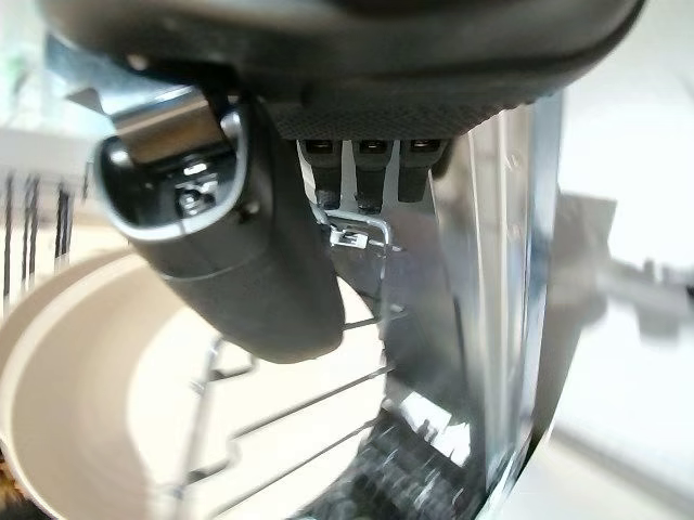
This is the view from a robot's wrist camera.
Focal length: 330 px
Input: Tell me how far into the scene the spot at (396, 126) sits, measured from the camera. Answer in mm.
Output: 74
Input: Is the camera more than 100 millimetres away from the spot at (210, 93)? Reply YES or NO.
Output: NO.
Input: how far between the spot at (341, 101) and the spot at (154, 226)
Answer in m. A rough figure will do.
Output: 0.04
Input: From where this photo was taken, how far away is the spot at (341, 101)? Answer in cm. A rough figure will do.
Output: 6
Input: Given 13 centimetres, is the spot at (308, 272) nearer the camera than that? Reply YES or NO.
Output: YES.
